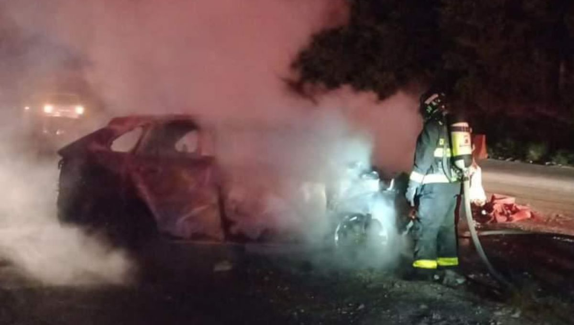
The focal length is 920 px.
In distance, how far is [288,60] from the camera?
8922mm

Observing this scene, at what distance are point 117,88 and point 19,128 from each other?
6.50 metres

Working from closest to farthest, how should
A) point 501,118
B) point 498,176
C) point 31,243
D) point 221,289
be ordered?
point 221,289, point 31,243, point 498,176, point 501,118

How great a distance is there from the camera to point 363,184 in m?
8.94

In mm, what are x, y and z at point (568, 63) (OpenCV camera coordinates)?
(4647, -1636, 15180)

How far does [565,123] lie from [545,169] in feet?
13.6

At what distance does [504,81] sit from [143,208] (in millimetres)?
8914

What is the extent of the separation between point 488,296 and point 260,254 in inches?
91.3

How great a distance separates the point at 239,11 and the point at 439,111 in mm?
2010

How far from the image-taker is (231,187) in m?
9.03

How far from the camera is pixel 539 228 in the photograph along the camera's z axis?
11578 millimetres

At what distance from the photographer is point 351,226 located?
892cm

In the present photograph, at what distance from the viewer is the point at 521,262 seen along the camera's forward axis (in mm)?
9102

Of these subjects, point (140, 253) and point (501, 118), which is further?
point (501, 118)

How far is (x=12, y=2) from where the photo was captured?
8336mm

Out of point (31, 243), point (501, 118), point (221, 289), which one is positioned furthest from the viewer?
point (501, 118)

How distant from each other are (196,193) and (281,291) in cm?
170

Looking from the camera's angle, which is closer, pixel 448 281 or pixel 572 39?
pixel 448 281

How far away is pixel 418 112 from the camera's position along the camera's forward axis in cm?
950

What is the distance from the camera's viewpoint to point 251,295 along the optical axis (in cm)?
755

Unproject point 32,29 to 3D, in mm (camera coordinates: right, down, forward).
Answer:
(-2376, -1245, 8609)

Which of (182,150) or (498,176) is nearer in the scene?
(182,150)

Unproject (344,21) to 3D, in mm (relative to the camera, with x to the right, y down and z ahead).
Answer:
(654, -1604, 10453)
